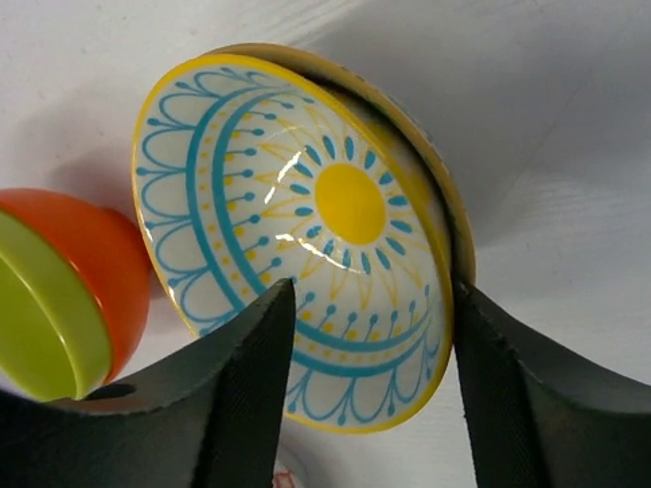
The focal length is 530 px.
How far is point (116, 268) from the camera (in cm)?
24.4
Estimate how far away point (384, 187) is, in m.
0.179
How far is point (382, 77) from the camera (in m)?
0.187
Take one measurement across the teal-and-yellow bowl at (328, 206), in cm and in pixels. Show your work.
Real span ≈ 11.5 cm
Edge pixels: (146, 99), (446, 364)
Span in the image = √((446 − 146)² + (364 − 99)²) = 400 px
